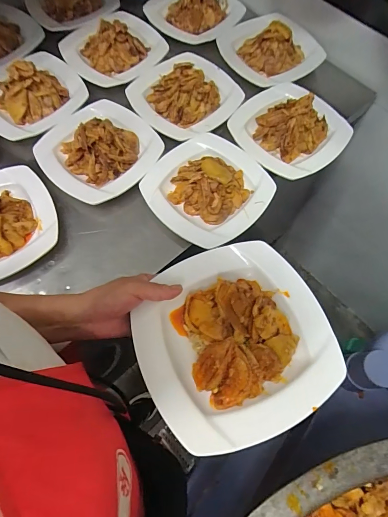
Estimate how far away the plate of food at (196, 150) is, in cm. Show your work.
Edges: (166, 152), (245, 231)
Actual size ≈ 19.7 cm
Size in the image = √((245 − 166)² + (231 − 152)²) = 112 px
Focal length ≈ 320 px
Distance from the camera = focal length × actual size ÷ size in the image = 320 × 19.7 ÷ 112 = 56.3 cm
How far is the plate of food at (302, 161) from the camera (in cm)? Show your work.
Edges: (252, 96), (328, 165)
Actual size ≈ 18.2 cm
Size in the image = √((328 − 252)² + (165 − 96)²) = 103 px
Distance from the camera = focal length × actual size ÷ size in the image = 320 × 18.2 ÷ 103 = 56.5 cm
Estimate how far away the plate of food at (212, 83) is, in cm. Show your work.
Edges: (154, 66), (216, 128)
Actual size ≈ 16.1 cm
Size in the image = √((216 − 154)² + (128 − 66)²) = 88 px
Distance from the camera = focal length × actual size ÷ size in the image = 320 × 16.1 ÷ 88 = 58.5 cm
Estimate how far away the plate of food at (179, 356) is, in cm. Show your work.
Edges: (190, 257), (279, 435)
Actual size ≈ 21.5 cm
Size in the image = √((279 − 190)² + (435 − 257)²) = 199 px
Distance from the camera = focal length × actual size ÷ size in the image = 320 × 21.5 ÷ 199 = 34.6 cm
